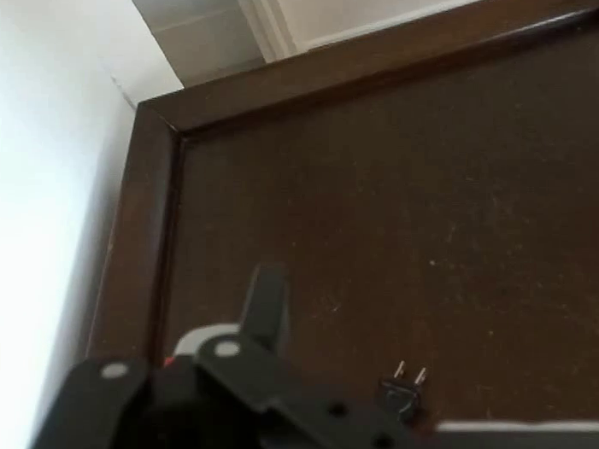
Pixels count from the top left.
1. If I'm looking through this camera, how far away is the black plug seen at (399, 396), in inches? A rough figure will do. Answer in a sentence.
The estimated depth of the black plug seen at (399, 396) from the camera is 13in.
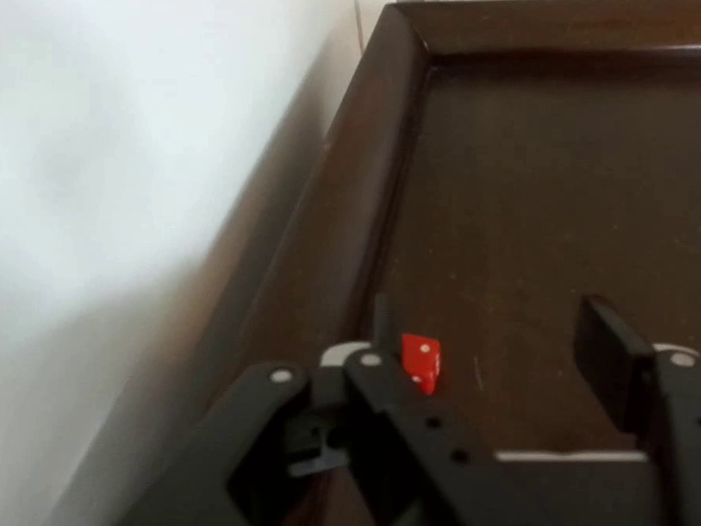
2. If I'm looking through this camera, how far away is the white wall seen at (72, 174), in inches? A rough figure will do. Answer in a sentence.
The estimated depth of the white wall seen at (72, 174) from the camera is 6in.
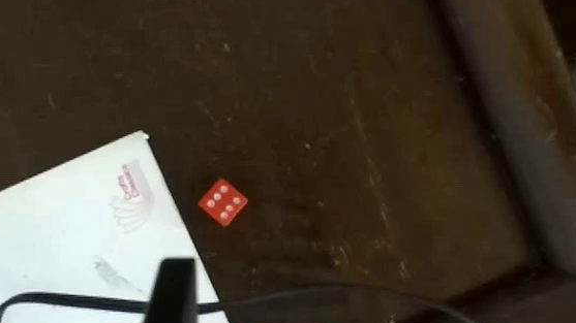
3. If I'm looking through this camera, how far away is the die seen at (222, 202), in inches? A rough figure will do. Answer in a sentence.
The estimated depth of the die seen at (222, 202) from the camera is 13in.
